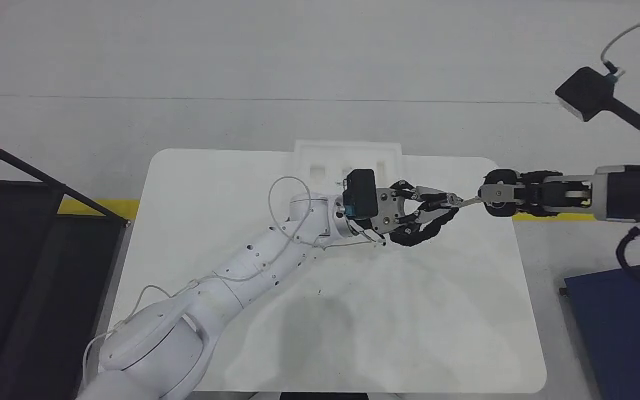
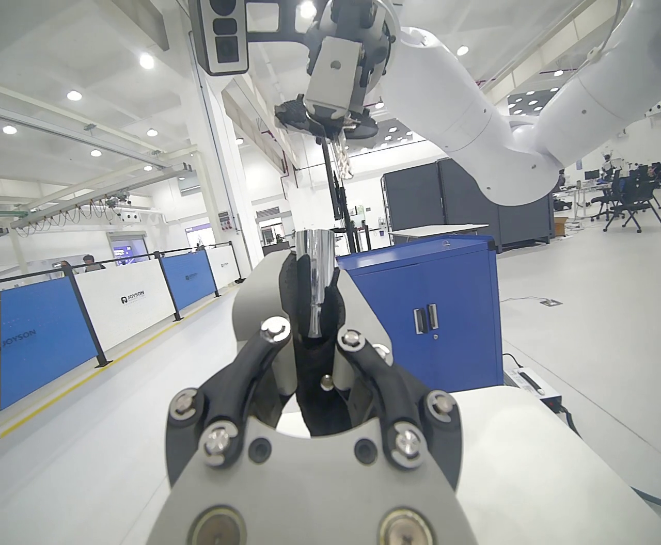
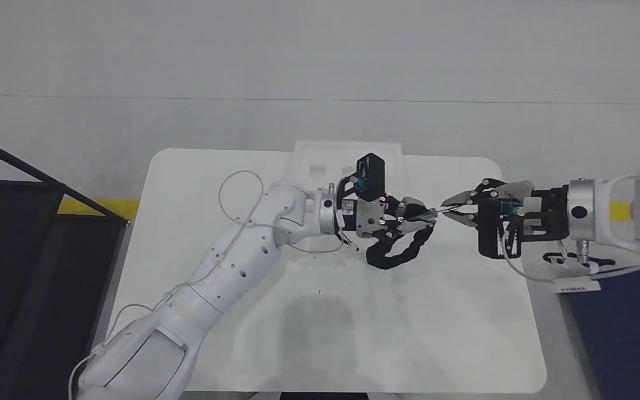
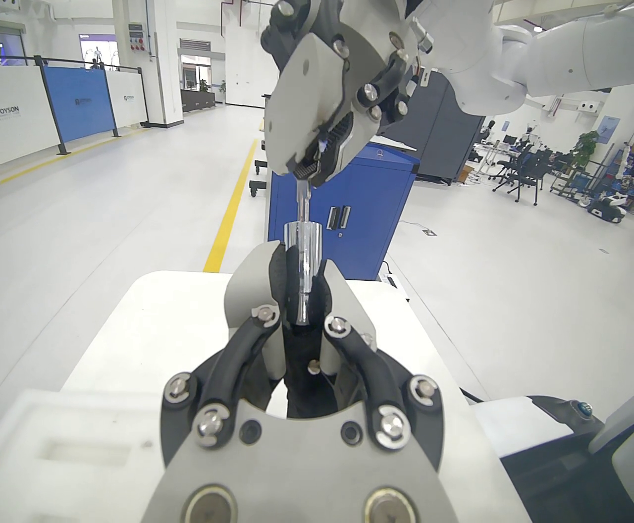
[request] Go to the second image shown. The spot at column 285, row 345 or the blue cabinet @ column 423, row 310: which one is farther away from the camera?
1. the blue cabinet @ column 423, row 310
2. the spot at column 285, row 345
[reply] 1
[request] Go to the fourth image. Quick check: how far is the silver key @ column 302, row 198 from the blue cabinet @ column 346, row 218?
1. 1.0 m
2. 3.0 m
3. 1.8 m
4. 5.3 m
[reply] 1
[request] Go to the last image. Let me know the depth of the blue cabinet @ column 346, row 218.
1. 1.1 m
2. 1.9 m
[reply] 1
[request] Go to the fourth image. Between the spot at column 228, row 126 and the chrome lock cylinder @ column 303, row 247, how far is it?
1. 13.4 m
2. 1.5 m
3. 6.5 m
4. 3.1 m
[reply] 3
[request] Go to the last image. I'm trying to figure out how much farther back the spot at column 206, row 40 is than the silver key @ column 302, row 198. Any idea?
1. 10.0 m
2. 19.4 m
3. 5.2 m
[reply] 3
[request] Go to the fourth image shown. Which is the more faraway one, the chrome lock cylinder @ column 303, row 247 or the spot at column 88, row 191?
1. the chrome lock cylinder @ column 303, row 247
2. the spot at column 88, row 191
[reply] 2
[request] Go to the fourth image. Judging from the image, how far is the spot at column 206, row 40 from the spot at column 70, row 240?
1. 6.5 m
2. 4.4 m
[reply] 1
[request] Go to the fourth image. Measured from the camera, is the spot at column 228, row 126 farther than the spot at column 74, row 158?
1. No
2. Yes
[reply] 2
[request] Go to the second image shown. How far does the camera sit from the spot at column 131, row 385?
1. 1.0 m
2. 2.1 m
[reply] 2
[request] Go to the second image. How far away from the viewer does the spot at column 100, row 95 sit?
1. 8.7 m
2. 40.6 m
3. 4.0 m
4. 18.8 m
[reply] 3
